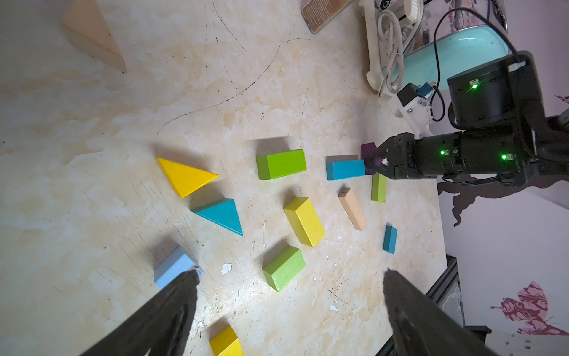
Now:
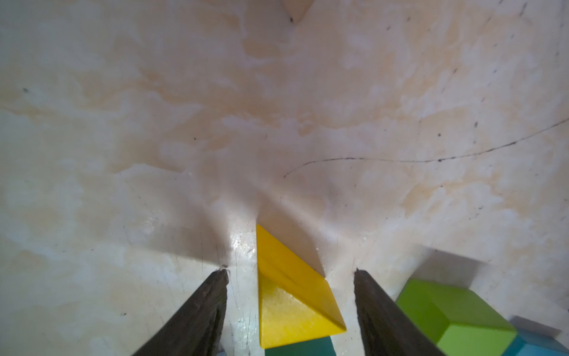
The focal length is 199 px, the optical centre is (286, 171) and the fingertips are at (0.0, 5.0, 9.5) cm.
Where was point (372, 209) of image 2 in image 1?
[211, 132]
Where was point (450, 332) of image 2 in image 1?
[269, 159]
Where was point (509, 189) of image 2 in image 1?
[268, 100]
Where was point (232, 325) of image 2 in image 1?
[176, 226]
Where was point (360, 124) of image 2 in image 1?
[179, 99]
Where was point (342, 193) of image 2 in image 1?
[191, 130]
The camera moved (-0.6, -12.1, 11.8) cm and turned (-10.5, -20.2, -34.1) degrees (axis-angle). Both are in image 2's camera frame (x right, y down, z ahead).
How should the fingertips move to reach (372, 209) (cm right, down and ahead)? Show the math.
Same point in image 1: (211, 132)
Lens distortion: small
Without the rotation = (211, 132) rotated by (10.5, 20.2, 34.1) degrees = (324, 80)
Shift in y = 80 - 209 = -129 px
Pixels from centre = 80 - 171 = -91 px
Depth = (focal length × move down - pixels from centre × move ahead) / shift = (199 × (-12.1) - (-91) × 11.8) / (-129) = (-2407.9 - (-1073.8)) / (-129) = -1334.1 / (-129) = 10.3 cm
Right of the camera = (x - centre x) × depth / focal length = (372 - 286) × 10.3 / 199 = 4.5 cm
Down from the camera = (y - centre y) × depth / focal length = (209 - 171) × 10.3 / 199 = 2.0 cm
Offset = (right, down, depth) - fingertips = (4.5, 2.0, 10.3) - (0.0, 5.0, 9.5) = (4.5, -3.0, 0.8) cm
Between the fingers? no
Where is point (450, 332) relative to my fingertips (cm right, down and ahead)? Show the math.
Same point in image 1: (269, 159)
Lens distortion: small
Without the rotation = (269, 159) rotated by (10.5, 20.2, 34.1) degrees = (359, 136)
Shift in y = 136 - 332 = -196 px
Pixels from centre = 136 - 171 = -35 px
Depth = (focal length × move down - pixels from centre × move ahead) / shift = (199 × (-12.1) - (-35) × 11.8) / (-196) = (-2407.9 - (-413)) / (-196) = -1994.9 / (-196) = 10.2 cm
Right of the camera ≈ 8.4 cm
Down from the camera ≈ 7.8 cm
Offset = (right, down, depth) - fingertips = (8.4, 7.8, 10.2) - (0.0, 5.0, 9.5) = (8.4, 2.8, 0.7) cm
Between the fingers? no
